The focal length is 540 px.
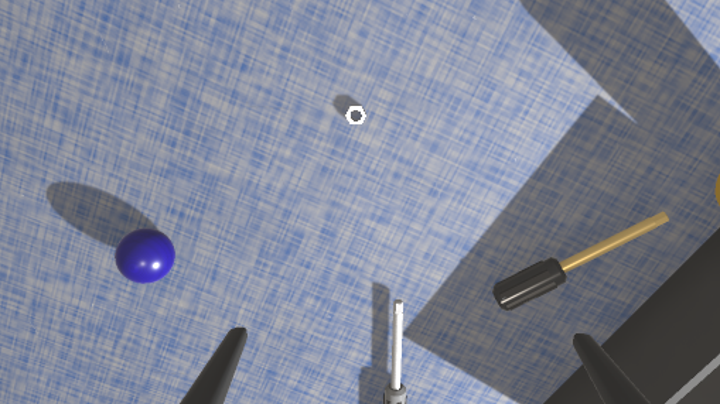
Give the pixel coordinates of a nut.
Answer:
[355,108]

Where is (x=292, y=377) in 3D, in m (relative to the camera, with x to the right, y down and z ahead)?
(-0.060, 0.156, 0.482)

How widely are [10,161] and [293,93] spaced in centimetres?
22.6

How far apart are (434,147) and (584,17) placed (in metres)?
0.133

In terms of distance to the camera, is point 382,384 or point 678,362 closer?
point 678,362

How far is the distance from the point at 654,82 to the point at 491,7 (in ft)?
0.414

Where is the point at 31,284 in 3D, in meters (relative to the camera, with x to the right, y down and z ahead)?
(-0.274, 0.069, 0.463)

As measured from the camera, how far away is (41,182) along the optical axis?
430mm

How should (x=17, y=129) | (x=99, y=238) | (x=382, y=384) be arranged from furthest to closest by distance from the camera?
1. (x=382, y=384)
2. (x=99, y=238)
3. (x=17, y=129)

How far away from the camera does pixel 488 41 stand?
1.221ft

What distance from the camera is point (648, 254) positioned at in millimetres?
420

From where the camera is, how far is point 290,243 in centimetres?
43.5

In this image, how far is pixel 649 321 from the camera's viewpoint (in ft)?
1.370

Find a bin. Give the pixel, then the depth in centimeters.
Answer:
(689, 339), 37.5 centimeters

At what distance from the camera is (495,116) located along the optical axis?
390mm

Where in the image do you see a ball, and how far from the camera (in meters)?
(144, 256), 0.403 meters

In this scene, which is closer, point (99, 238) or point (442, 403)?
point (99, 238)

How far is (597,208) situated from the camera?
409 millimetres

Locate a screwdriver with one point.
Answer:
[555, 270]

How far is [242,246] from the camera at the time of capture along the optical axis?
0.439 m

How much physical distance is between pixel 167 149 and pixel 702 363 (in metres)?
0.406
